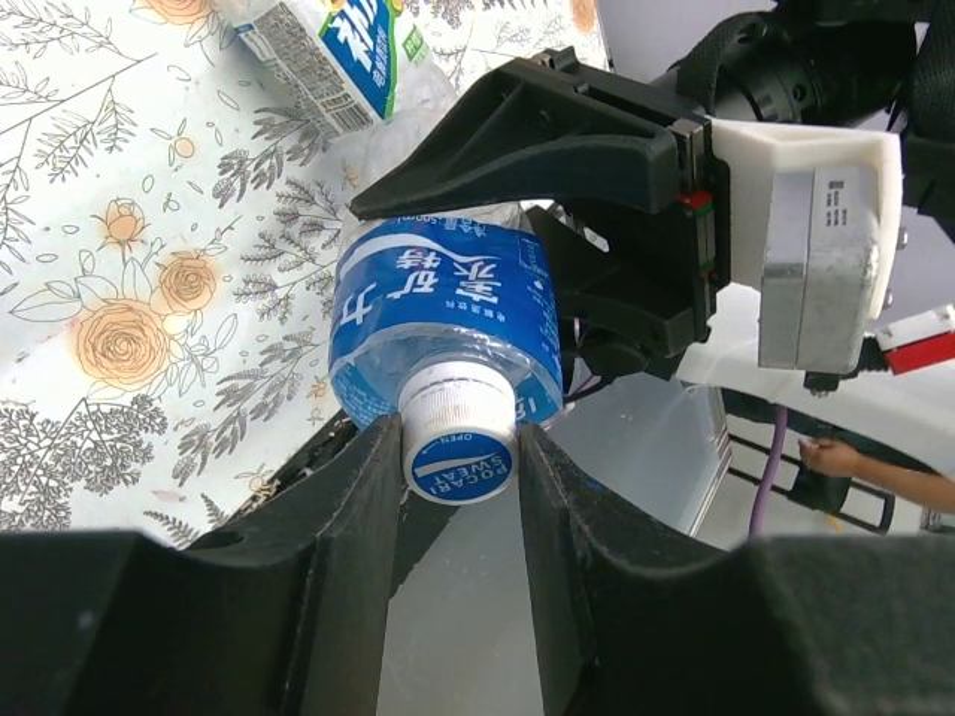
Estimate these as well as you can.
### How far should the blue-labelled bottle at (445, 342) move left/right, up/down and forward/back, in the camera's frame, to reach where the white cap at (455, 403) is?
3 millimetres to the right, 16 millimetres down and 17 millimetres back

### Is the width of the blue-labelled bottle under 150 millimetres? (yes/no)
Yes

